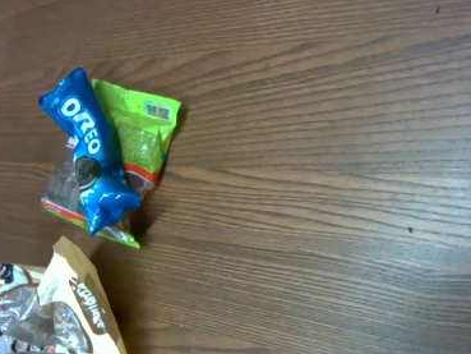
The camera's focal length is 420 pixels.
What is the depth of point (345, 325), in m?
0.355
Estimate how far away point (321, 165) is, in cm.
37.1
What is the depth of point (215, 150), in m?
0.418
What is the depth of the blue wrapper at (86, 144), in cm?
43.4
